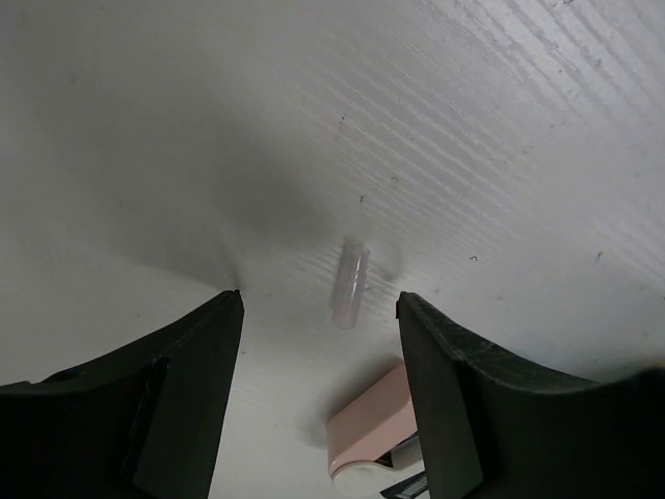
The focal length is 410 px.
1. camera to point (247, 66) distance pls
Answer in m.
0.12 meters
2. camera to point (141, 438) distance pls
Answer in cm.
7 centimeters
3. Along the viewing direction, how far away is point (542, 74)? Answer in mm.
121 millimeters
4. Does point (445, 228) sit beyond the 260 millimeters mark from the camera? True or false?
False
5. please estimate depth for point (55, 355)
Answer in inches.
7 inches
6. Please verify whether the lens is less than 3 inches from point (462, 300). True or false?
False
